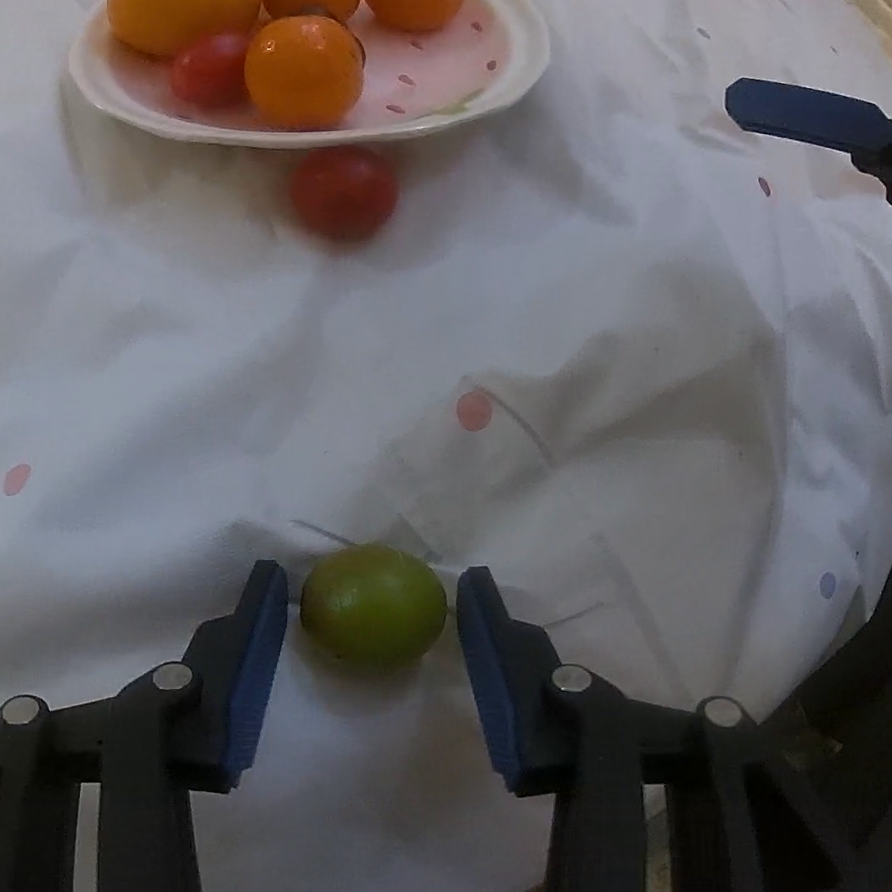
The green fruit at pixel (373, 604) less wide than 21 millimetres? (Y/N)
N

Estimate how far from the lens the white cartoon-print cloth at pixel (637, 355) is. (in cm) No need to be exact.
14

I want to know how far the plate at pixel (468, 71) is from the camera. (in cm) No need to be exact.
17

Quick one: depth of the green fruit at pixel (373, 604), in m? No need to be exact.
0.11

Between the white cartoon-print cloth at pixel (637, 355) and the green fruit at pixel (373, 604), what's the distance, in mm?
108

